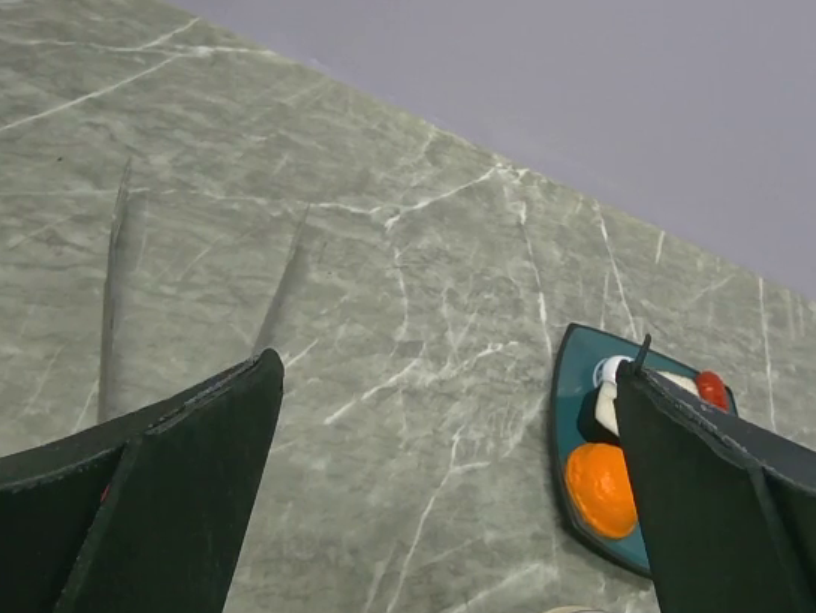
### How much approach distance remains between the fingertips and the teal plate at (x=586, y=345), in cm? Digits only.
18.6

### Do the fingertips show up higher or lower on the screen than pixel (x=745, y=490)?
higher

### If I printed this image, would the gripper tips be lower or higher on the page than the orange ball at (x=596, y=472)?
higher

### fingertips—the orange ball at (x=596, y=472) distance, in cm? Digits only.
25.5

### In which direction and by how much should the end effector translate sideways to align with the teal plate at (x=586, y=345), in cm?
right by 9.5

